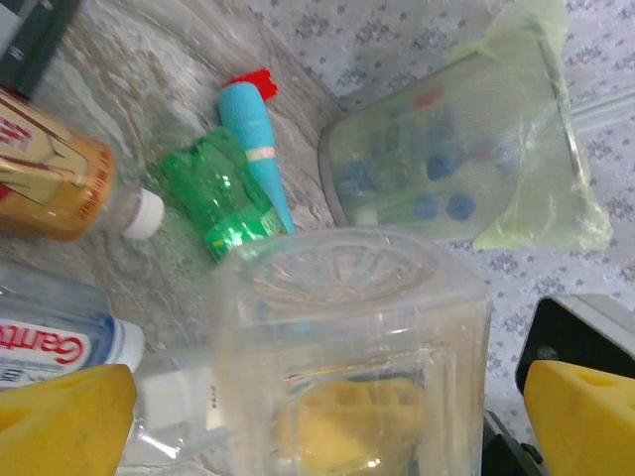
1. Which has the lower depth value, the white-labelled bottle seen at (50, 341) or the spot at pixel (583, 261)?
The white-labelled bottle seen at (50, 341)
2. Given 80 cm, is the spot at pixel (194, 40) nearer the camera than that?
Yes
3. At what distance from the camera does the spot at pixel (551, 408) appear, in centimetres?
8.3 cm
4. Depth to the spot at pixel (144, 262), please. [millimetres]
265 mm
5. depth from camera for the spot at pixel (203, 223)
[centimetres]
28.8 cm
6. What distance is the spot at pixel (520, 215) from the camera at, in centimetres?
42.3 cm
